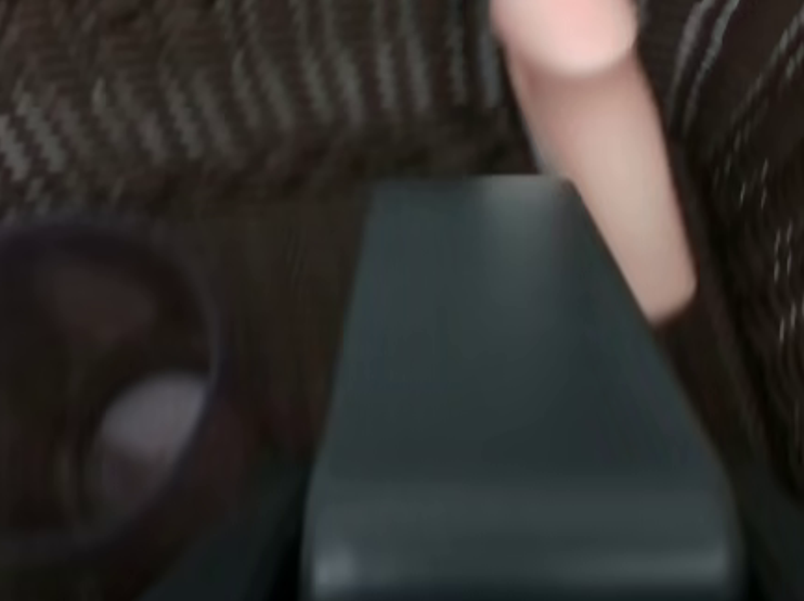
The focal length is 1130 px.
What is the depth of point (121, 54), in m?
0.347
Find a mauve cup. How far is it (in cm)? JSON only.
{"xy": [60, 427], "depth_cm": 33.6}
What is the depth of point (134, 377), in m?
0.344
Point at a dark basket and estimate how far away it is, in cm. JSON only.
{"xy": [208, 71], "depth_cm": 35.9}
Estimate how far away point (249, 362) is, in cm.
35.2
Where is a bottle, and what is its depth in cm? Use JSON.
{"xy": [563, 10], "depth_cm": 29.9}
